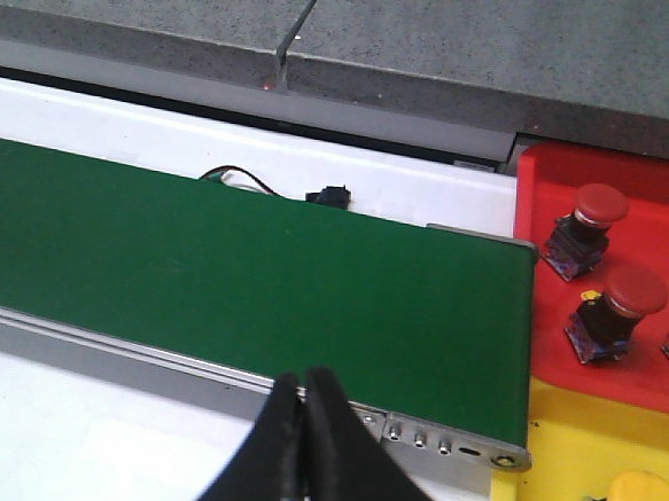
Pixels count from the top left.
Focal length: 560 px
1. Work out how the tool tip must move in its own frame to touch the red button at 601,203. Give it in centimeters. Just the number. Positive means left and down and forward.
-21.5, 3.4, 30.5
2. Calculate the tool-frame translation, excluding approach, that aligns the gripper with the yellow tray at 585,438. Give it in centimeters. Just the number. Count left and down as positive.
-18.6, 17.2
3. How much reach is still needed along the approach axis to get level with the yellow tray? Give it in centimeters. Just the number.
21.7
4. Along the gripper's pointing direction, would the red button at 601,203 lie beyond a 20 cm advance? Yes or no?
Yes
